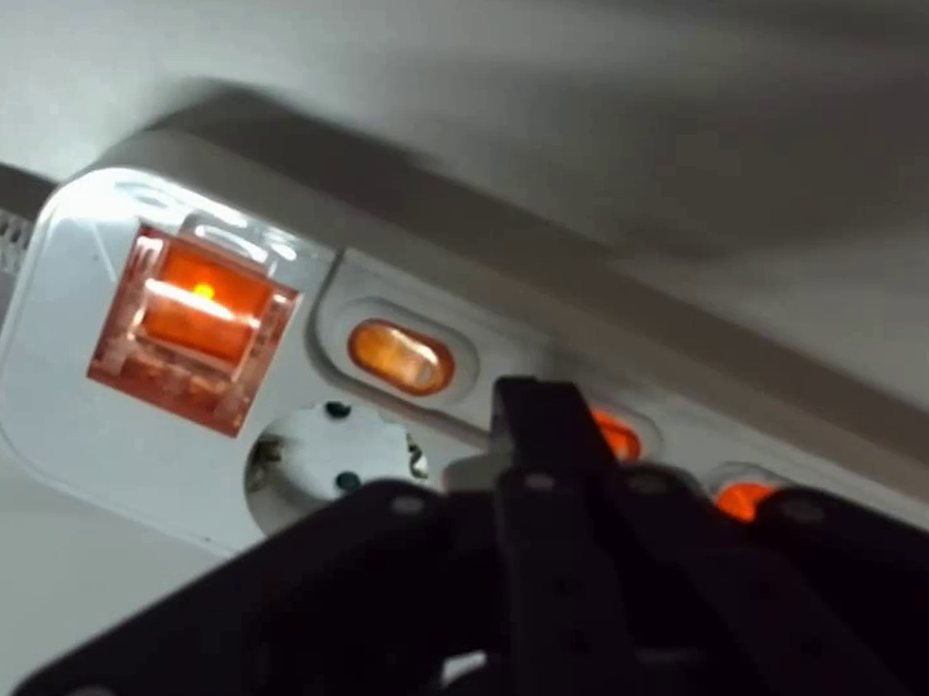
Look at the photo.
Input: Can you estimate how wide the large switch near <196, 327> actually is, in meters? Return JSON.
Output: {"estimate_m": 0.033}
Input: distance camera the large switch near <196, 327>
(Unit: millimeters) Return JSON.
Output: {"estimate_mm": 187}
